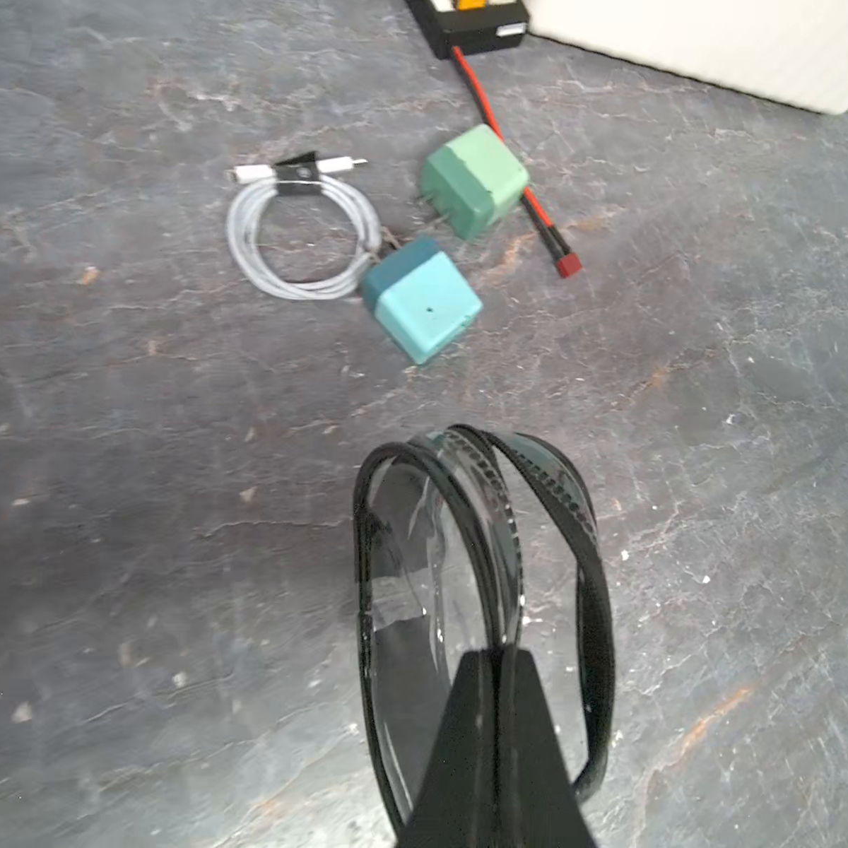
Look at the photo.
The width of the green cube adapter at pixel (477, 178) is 5.1cm.
The segment joining the green cube adapter at pixel (477, 178) and the teal cube adapter at pixel (425, 304) has a length of 7.7cm.
The camera is separated from the green cube adapter at pixel (477, 178) by 25.0cm.
